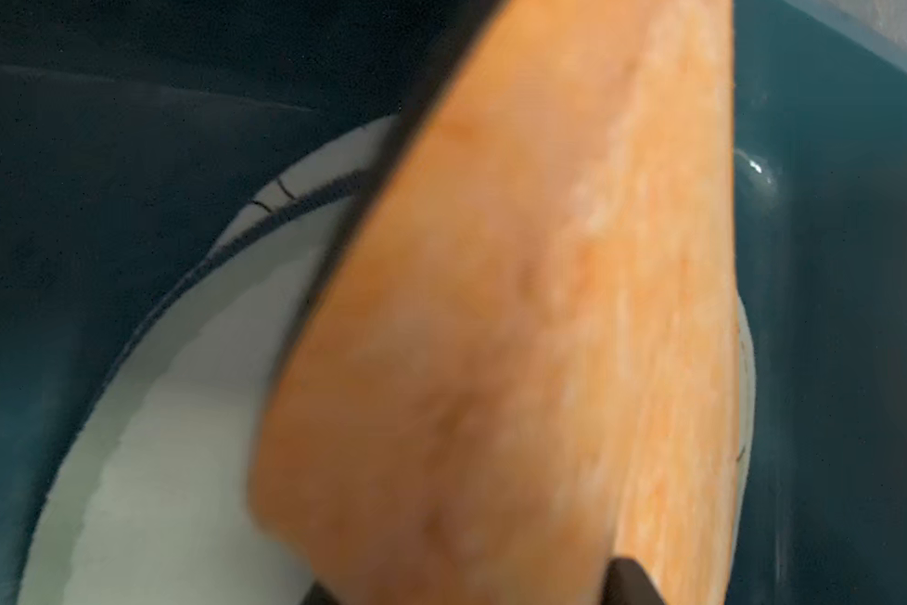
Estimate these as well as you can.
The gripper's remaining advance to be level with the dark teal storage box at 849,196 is 6.7in.
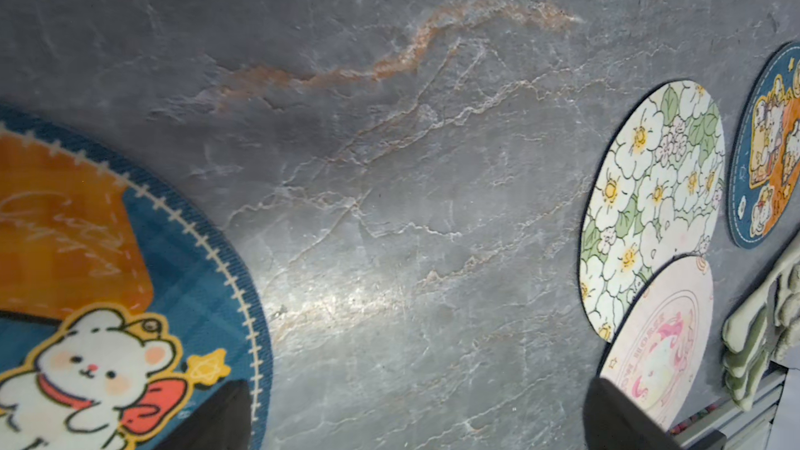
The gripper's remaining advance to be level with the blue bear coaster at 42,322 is 0.7in.
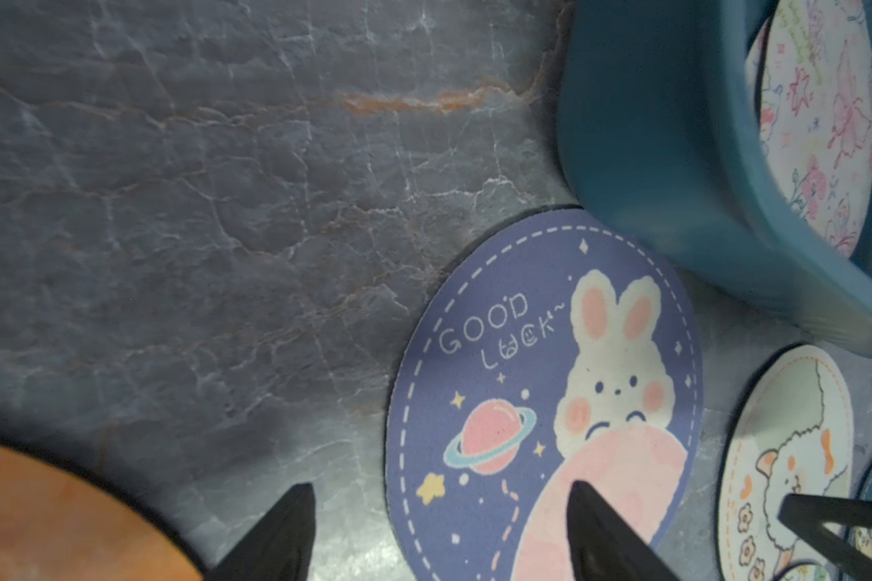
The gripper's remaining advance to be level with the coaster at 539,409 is 2.0in.
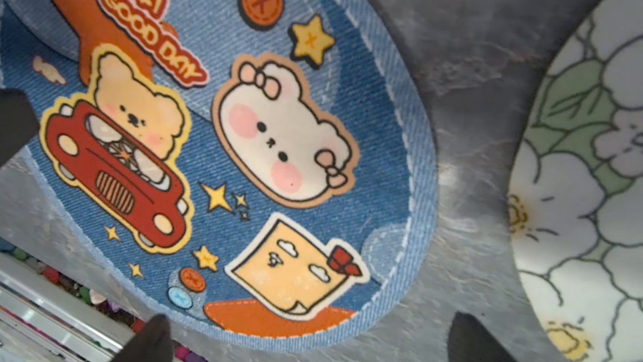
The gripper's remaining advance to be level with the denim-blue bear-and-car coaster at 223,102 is 2.1in.
